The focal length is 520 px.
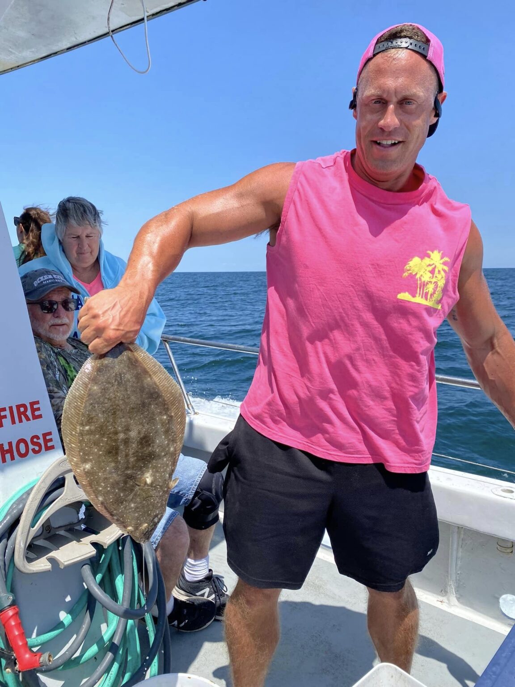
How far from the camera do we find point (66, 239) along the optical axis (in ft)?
10.7

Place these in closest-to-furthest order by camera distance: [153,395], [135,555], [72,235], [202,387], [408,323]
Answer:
1. [153,395]
2. [408,323]
3. [135,555]
4. [72,235]
5. [202,387]

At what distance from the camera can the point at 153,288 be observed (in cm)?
139

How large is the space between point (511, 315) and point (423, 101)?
21.6 meters

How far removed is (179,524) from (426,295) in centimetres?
162

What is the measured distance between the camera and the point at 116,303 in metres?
1.24

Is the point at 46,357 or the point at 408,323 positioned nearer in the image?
the point at 408,323

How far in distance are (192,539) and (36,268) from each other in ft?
5.88

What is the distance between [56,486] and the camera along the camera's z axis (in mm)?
1915

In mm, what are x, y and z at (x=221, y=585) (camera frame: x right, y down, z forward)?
(-206, 1387, 2959)

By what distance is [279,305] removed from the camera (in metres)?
1.91

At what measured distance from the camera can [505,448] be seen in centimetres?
857

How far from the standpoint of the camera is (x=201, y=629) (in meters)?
2.80

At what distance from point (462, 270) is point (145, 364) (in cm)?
126

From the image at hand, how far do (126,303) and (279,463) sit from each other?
93cm

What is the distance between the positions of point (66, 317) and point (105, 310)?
1571 millimetres

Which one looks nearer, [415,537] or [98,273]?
[415,537]

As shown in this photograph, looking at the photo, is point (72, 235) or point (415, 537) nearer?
point (415, 537)

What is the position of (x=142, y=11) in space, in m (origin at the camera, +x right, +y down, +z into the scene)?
(-0.64, -1.86, 2.89)

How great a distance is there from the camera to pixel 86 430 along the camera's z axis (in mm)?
1298

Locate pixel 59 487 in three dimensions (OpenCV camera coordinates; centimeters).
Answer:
(-74, 54, 192)

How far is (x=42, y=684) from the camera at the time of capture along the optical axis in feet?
6.19

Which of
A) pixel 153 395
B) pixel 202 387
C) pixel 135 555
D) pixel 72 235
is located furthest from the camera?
pixel 202 387
